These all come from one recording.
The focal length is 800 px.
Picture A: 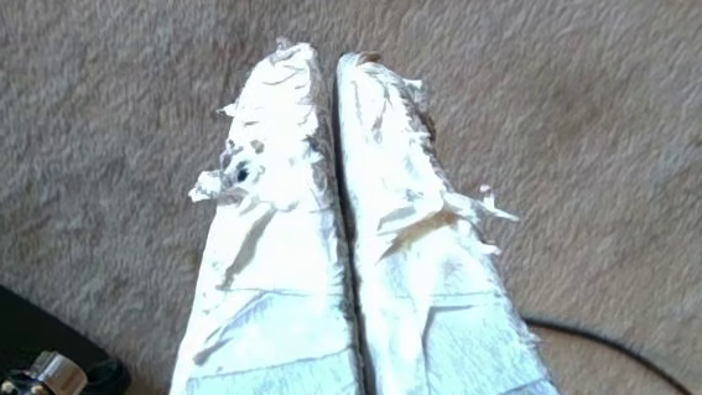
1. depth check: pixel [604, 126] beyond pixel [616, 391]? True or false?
false
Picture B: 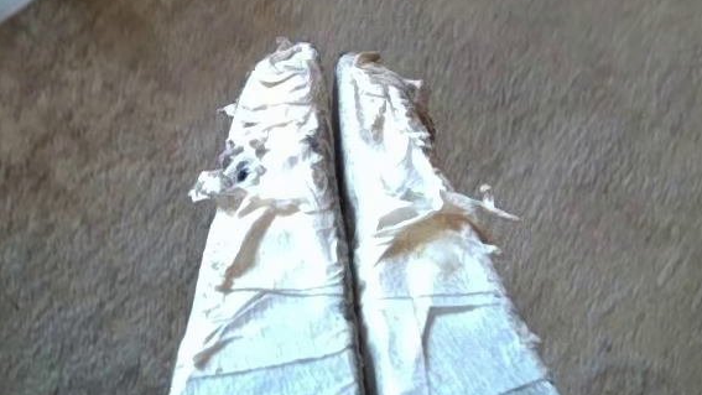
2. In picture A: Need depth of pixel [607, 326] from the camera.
59.5 cm
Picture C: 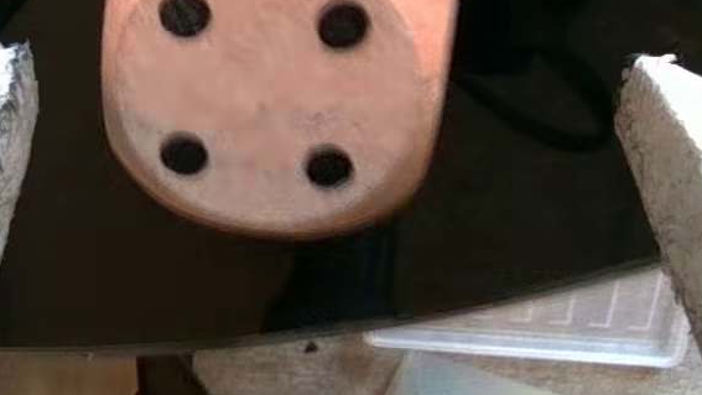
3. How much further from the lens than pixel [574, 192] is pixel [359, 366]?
55.7 cm
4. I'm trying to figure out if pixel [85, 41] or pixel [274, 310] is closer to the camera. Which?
pixel [85, 41]
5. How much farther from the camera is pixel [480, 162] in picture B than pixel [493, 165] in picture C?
51.8 cm
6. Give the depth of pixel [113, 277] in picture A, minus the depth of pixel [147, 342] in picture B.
-9.4 cm
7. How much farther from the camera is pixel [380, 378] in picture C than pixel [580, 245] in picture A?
16.7 cm
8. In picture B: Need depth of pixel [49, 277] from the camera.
62.8 cm
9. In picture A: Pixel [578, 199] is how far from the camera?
55.4 cm
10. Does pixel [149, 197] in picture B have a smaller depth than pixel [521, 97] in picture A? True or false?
false
